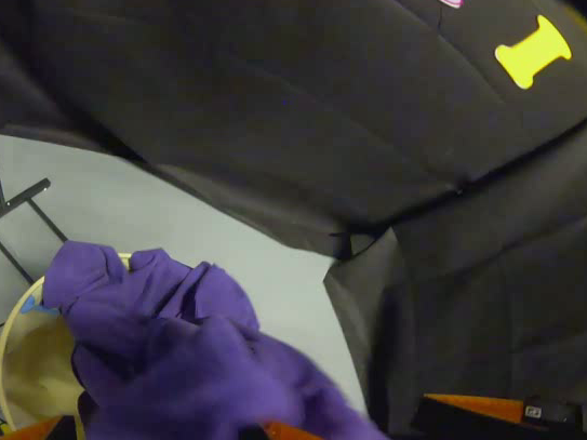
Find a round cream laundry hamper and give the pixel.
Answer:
[30,378]

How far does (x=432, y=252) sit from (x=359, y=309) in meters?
0.284

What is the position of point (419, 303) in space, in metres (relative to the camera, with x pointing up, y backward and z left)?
(-0.207, -0.789, -0.322)

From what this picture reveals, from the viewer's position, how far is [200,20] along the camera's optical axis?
45.3cm

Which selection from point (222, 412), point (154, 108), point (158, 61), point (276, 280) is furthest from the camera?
point (276, 280)

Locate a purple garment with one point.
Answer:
(171,357)

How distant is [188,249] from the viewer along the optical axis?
2.563ft

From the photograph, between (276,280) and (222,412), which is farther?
(276,280)

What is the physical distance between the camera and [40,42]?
1.413ft

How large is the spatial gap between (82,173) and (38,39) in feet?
1.313

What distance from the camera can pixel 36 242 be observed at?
0.581 metres

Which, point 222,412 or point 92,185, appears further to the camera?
point 92,185

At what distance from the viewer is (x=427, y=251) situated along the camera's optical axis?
2.496ft

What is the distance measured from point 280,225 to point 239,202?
0.136 metres

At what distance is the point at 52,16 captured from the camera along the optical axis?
390 millimetres

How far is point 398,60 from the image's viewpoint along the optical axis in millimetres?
530

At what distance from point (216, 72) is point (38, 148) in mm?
519

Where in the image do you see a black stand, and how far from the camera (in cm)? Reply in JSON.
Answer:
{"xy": [3, 211], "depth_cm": 56.0}

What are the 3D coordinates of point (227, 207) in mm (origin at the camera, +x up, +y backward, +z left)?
(37, -859, 164)

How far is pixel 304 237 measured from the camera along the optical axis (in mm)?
944
